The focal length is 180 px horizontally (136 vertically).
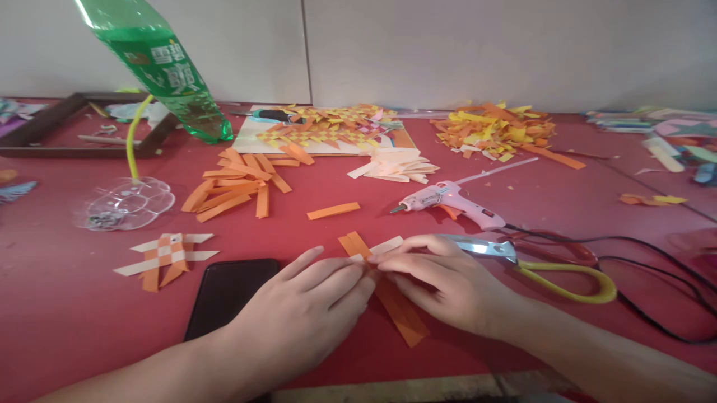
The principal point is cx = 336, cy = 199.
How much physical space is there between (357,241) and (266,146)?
0.265 m

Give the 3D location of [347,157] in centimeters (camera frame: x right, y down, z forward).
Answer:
(1.9, -10.0, 31.3)

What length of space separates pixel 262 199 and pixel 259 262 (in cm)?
10.9

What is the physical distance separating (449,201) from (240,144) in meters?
0.366

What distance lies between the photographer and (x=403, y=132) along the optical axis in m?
0.368

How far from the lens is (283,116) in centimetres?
36.1

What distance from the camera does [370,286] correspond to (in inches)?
6.53

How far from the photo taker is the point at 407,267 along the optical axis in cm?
15.8

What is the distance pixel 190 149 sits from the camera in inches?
12.25

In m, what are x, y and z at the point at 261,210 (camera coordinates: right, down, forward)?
(-0.104, 0.019, 0.241)

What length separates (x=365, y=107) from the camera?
399 mm

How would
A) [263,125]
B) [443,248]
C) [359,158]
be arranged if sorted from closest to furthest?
[443,248]
[359,158]
[263,125]

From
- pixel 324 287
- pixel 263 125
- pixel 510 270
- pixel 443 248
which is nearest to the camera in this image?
pixel 324 287

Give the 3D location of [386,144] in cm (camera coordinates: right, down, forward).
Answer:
(9.7, -14.4, 34.0)

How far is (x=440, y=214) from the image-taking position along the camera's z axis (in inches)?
10.02

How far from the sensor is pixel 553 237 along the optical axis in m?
0.241

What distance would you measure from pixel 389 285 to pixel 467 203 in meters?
0.178

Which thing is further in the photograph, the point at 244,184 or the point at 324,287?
the point at 244,184

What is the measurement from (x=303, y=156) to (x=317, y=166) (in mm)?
33

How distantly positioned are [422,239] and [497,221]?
126 millimetres

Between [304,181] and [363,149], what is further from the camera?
[363,149]

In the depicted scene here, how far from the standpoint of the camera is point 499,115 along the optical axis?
36.1 centimetres
